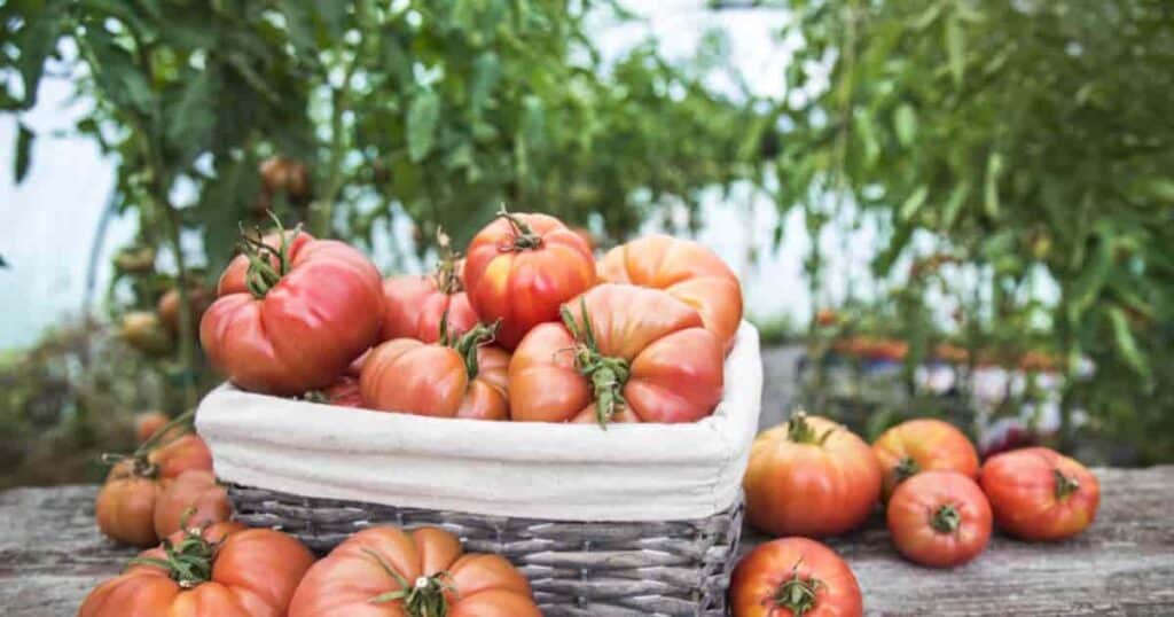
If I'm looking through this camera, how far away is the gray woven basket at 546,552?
33.1 in.

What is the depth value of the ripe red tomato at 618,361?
32.6 in.

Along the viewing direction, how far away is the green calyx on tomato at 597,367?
32.3 in.

